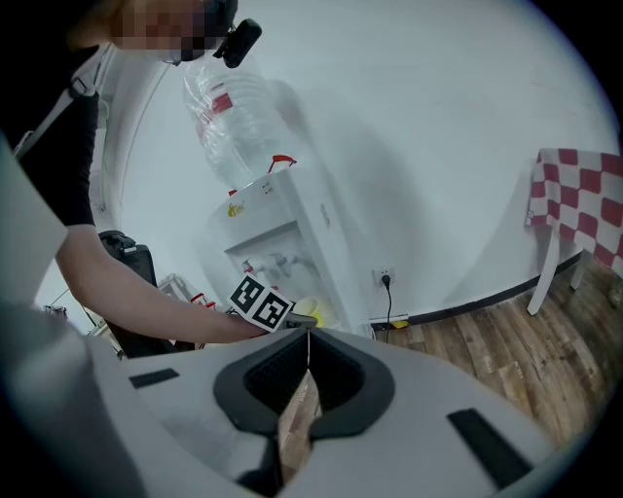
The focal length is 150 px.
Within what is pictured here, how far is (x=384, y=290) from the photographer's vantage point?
587mm

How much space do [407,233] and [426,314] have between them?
1.448ft

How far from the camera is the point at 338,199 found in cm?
48.5

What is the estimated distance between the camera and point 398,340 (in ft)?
1.949

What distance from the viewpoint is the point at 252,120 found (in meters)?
0.273

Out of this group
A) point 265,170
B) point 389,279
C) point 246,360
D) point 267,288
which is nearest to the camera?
point 246,360

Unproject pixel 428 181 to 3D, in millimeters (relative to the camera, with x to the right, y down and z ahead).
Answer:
(366, -220, 368)

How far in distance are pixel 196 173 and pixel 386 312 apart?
1.180m

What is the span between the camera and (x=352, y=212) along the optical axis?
1.614 ft

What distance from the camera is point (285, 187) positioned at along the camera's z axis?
0.251 metres

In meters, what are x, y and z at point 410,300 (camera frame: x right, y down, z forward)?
(0.440, 0.222, 0.577)

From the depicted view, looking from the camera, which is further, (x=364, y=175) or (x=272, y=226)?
(x=364, y=175)

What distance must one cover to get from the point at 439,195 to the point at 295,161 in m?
0.461

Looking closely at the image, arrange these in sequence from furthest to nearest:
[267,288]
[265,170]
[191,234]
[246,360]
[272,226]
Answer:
[191,234] → [265,170] → [272,226] → [267,288] → [246,360]

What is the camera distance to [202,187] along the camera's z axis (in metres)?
0.613

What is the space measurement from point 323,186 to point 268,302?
37.0 centimetres

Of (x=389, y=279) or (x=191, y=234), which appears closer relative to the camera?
(x=389, y=279)

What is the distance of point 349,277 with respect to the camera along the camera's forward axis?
44.9cm

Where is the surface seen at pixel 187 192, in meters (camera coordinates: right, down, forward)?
(-0.710, -0.335, 0.653)

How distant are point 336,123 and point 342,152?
0.098 metres

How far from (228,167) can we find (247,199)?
168 millimetres

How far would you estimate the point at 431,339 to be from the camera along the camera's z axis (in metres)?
0.518

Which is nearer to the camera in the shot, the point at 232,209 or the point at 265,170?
the point at 232,209
